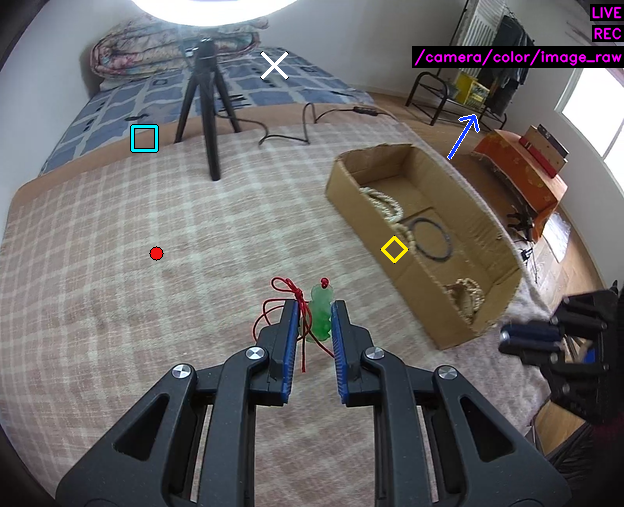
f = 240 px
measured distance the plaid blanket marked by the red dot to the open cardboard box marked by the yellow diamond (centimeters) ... 26
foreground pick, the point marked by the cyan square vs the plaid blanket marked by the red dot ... plaid blanket marked by the red dot
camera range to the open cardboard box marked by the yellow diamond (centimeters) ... 23
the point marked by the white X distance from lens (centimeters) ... 78
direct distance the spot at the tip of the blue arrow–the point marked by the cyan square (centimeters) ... 319
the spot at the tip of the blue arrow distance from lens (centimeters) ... 211
